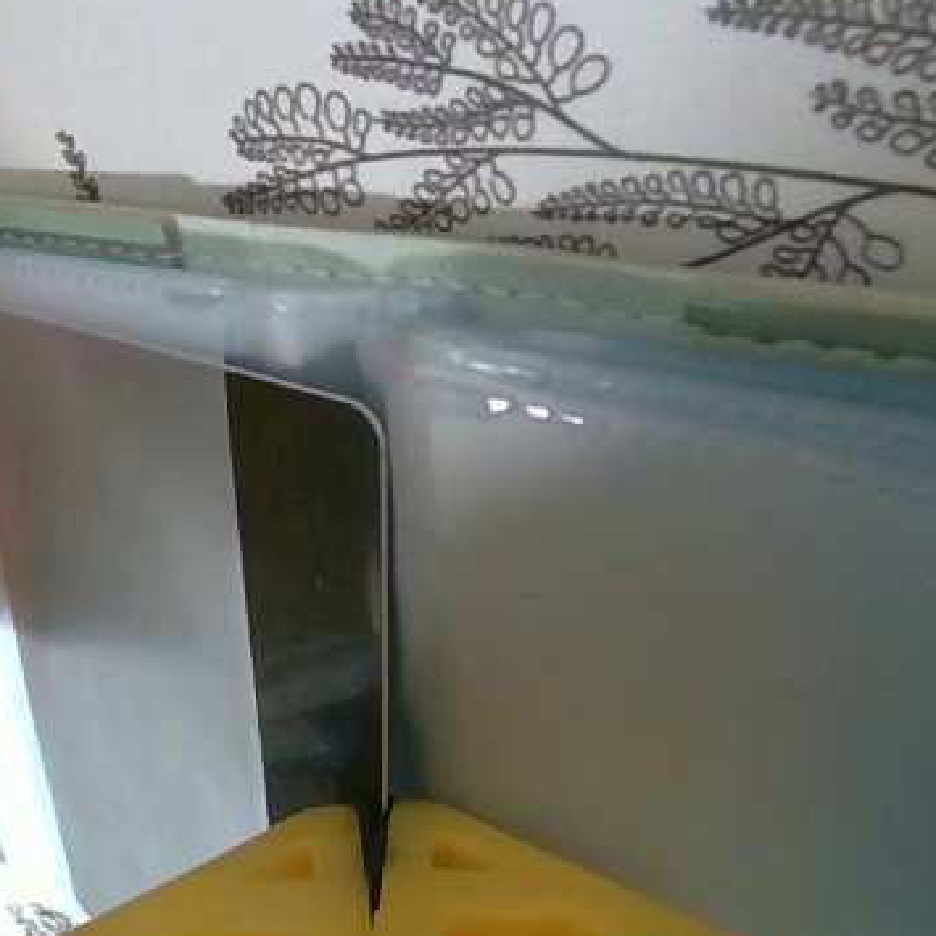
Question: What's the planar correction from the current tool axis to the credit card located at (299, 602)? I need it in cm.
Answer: 0.6 centimetres to the left and 2.2 centimetres up

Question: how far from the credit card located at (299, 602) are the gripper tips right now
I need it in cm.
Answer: 2.4 centimetres

